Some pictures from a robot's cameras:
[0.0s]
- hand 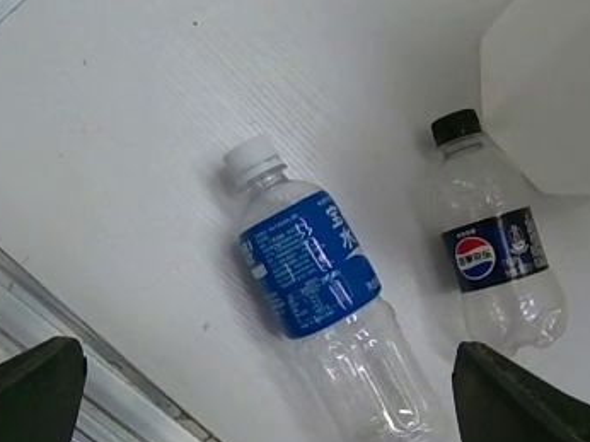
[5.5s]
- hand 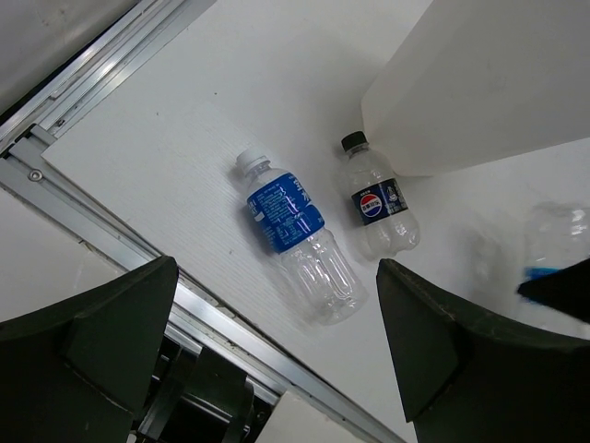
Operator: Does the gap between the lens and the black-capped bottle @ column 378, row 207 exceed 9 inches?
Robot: Yes
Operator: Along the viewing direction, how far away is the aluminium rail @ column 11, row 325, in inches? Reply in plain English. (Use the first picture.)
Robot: The camera sees the aluminium rail @ column 11, row 325 at a depth of 15.5 inches.
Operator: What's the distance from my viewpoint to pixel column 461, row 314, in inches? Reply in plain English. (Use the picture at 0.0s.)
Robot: The depth at pixel column 461, row 314 is 17.7 inches.
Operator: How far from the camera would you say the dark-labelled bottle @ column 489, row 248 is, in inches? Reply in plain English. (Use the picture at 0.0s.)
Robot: The camera sees the dark-labelled bottle @ column 489, row 248 at a depth of 15.9 inches.
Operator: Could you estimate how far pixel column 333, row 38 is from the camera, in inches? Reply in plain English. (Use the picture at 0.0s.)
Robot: Pixel column 333, row 38 lies at roughly 17.8 inches from the camera.
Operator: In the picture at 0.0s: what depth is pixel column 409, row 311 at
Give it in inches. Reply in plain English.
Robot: The camera sees pixel column 409, row 311 at a depth of 17.4 inches.
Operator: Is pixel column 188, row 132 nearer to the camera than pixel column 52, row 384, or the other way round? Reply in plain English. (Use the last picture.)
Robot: Between pixel column 52, row 384 and pixel column 188, row 132, the lens is nearest to pixel column 52, row 384.
